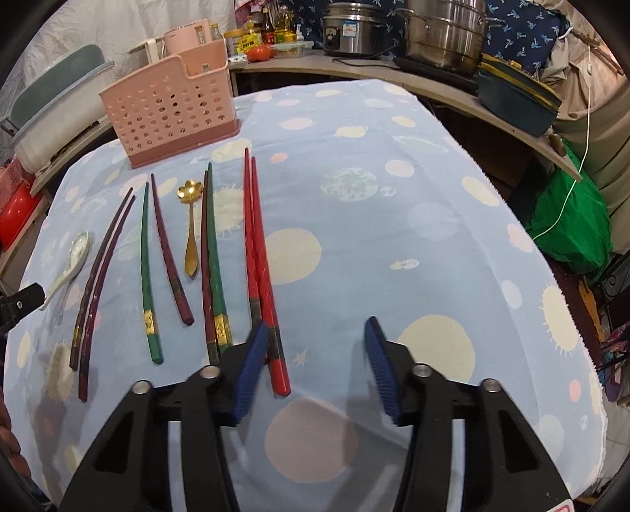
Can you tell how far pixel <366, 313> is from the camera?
Approximately 143 mm
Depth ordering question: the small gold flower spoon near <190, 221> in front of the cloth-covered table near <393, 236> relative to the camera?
No
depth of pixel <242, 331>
Approximately 143 mm
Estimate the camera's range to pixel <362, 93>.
Approximately 352 mm
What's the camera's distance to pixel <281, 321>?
Approximately 144 mm
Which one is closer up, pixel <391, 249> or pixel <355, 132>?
Pixel <391, 249>
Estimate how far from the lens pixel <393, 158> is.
Approximately 231 mm
